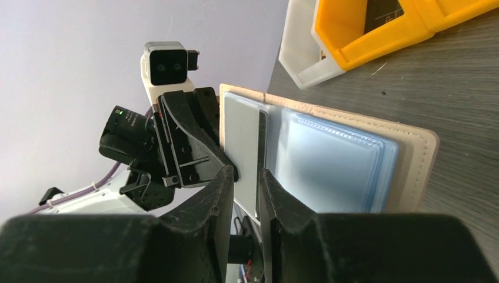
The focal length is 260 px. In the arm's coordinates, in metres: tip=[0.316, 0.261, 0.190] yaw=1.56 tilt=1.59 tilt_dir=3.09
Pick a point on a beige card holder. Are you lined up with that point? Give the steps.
Beige card holder: at (416, 140)
Where the gripper would land if it went straight down: (458, 218)
Error right in the image ≈ 0.073 m (measured parallel to the ground, though from here the point appears left of the landing spot)
Error up in the image ≈ -0.023 m (measured parallel to the ground, though from here the point appears above the landing spot)
Image right, in the arm's axes = (cos(yaw), sin(yaw)) = (cos(1.56), sin(1.56)) = (0.011, 1.000)
Image up, in the arm's axes = (-sin(yaw), cos(yaw)) = (-1.000, 0.011)
Move = error right × image right + error up × image up = 0.073 × (0.011, 1.000) + (-0.023) × (-1.000, 0.011) = (0.024, 0.073) m
Target = tip + move = (0.316, 0.261) + (0.024, 0.073) = (0.340, 0.334) m
Length of the move = √(0.024² + 0.073²) = 0.077 m
Lined up (within 0.02 m)? 0.077 ≥ 0.02, so no
